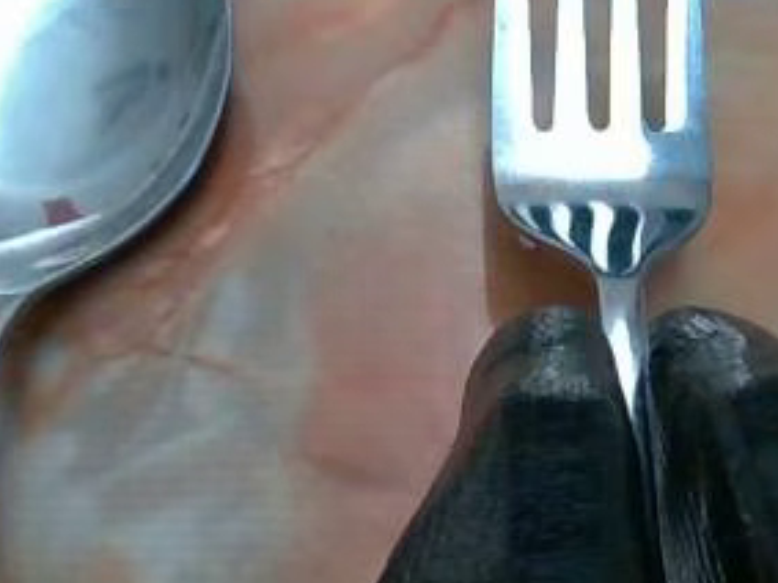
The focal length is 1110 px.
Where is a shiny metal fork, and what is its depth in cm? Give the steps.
Position in the image: (614, 196)
Opposite edges: (493, 134), (707, 134)
Span in the image = 707 - 493 = 214 px
Real span ~ 2.6 cm
Distance from the camera = focal length * real span / span in the image = 1110 * 2.6 / 214 = 13.5 cm
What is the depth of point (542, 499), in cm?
7.8
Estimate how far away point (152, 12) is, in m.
0.124
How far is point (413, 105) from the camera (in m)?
0.136
